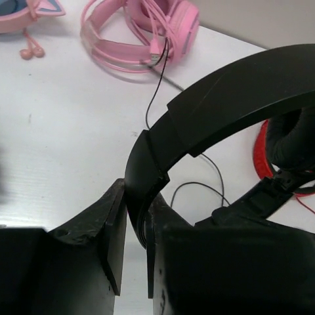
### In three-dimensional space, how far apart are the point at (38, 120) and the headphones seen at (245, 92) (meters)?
0.374m.

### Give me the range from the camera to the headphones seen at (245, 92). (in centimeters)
8.3cm.

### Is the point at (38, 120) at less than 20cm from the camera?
No.

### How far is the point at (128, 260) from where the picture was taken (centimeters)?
37.1cm.

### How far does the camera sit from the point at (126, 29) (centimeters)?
51.4cm.

